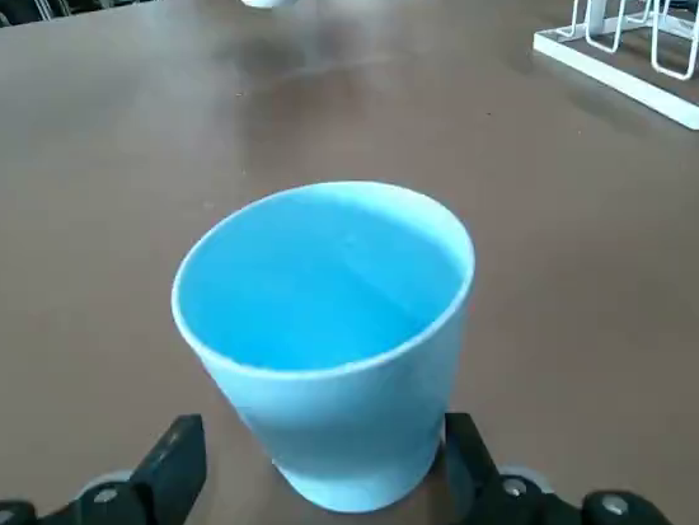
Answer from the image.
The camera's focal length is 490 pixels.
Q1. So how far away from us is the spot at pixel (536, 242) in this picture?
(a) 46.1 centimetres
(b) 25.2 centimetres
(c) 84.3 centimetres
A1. b

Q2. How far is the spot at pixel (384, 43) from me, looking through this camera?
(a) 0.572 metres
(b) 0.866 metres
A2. a

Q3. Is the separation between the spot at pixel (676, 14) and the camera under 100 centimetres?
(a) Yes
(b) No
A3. a

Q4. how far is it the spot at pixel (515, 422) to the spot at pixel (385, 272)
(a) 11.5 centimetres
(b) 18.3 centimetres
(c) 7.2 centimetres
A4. c

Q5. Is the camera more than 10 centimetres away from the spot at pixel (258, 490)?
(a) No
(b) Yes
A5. b

